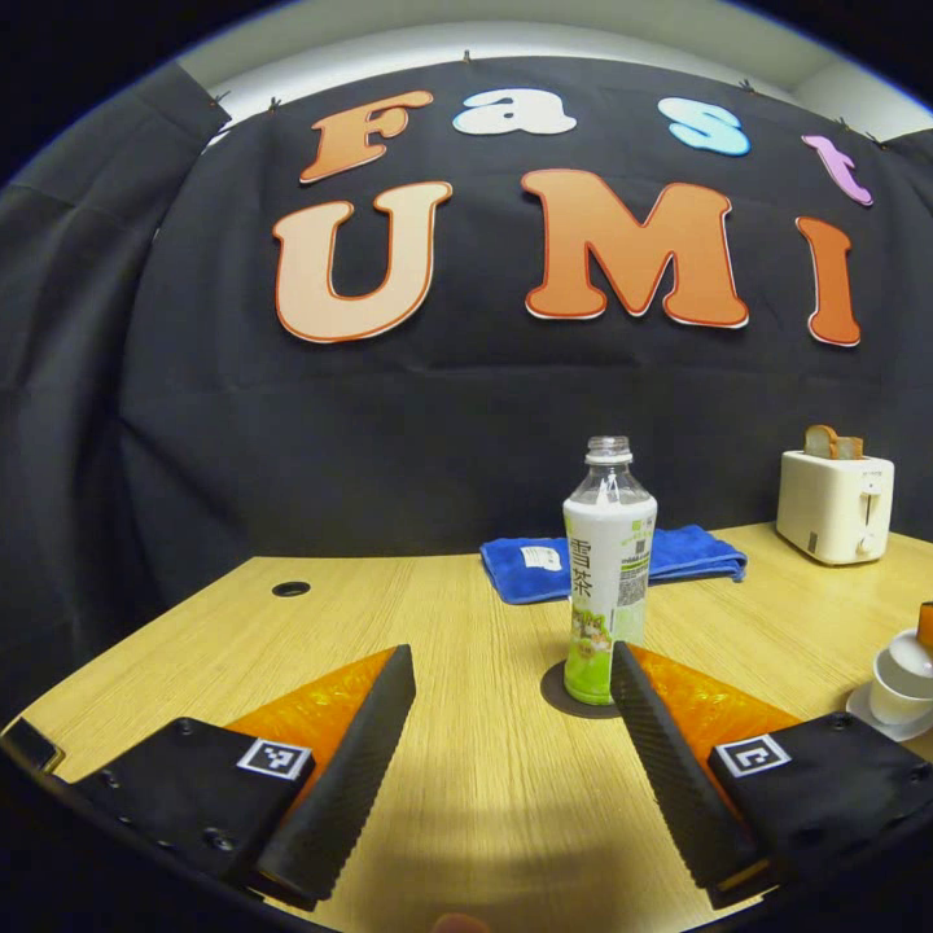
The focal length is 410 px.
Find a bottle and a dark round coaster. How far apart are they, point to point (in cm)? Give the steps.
Bottle: at (608, 507), depth ≈ 24.0 cm
Dark round coaster: at (563, 701), depth ≈ 27.0 cm
Difference across the image ≈ 17.4 cm
Depth difference = 27.0 − 24.0 = 3.0 cm
Straight-line distance = √(difference across the image² + depth difference²) = √(17.4² + 3.0²) = 17.7 cm
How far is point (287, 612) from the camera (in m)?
0.421
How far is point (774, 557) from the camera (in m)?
0.512
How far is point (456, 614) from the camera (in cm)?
44.0
